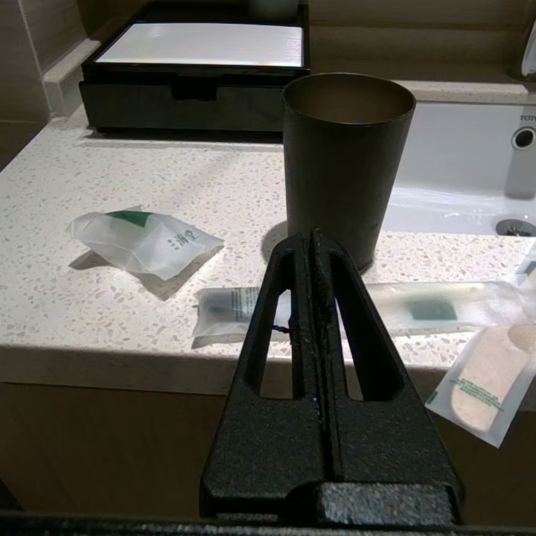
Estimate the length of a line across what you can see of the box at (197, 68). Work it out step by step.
Actual size ≈ 21.4 cm
Edges: (82, 68), (310, 68)
Size in pixels = 310 − 82 = 228 px
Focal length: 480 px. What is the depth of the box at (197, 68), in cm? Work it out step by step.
Depth = focal length × actual size / size in pixels = 480 × 21.4 / 228 = 45.1 cm
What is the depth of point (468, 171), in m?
0.60
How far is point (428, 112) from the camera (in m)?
0.57
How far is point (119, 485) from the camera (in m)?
0.40
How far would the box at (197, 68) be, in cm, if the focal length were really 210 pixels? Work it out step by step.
Depth = focal length × actual size / size in pixels = 210 × 21.4 / 228 = 19.7 cm
